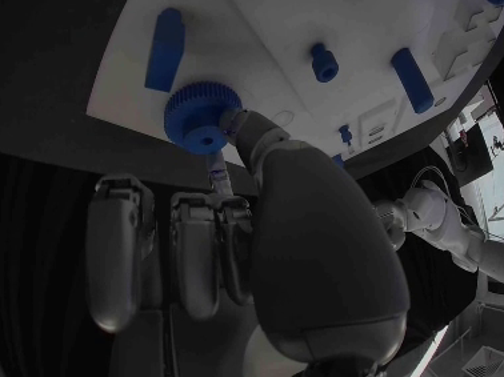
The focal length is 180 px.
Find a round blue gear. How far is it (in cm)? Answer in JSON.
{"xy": [192, 115], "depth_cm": 11.4}
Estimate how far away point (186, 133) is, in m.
0.122
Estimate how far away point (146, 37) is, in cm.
7.0
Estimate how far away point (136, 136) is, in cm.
13.6
